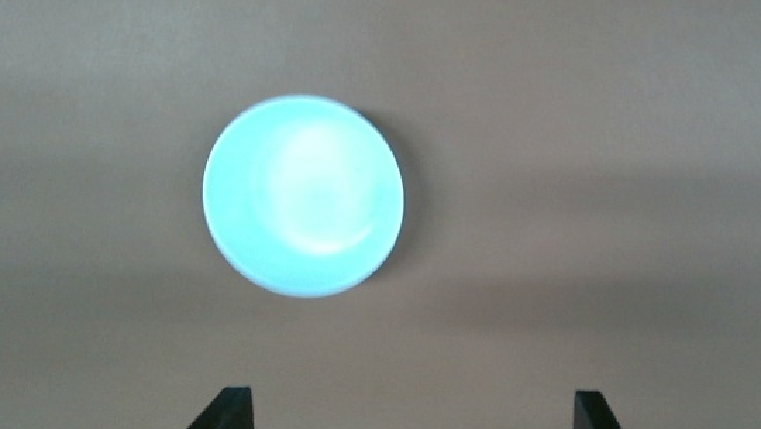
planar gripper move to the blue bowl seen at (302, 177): Left: 0.088 m, up: 0.054 m.
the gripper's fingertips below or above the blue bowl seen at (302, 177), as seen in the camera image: Below.
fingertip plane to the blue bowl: 0.204 m.
